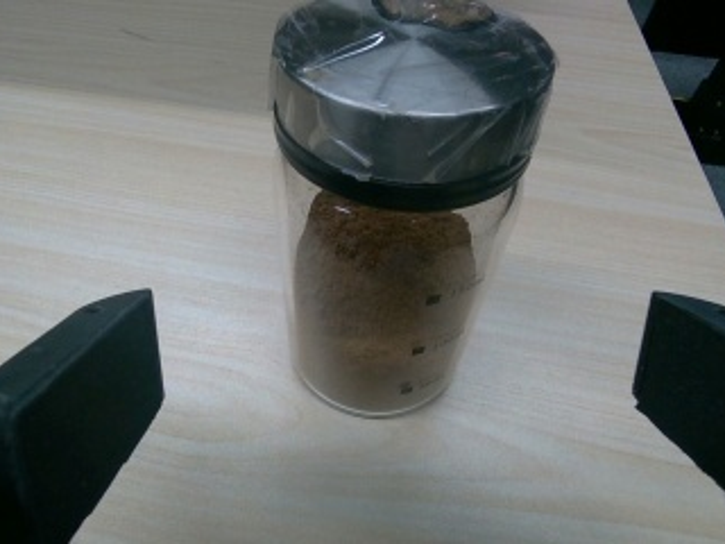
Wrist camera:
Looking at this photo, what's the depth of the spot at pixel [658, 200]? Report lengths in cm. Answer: 25.9 cm
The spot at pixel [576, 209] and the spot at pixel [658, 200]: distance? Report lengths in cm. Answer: 4.6 cm
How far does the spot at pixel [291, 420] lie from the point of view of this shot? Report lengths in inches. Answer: 6.7 in
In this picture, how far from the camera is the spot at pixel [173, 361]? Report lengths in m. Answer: 0.182 m
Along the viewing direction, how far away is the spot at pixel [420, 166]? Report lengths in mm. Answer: 92 mm
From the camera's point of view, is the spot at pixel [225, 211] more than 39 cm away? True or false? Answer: false
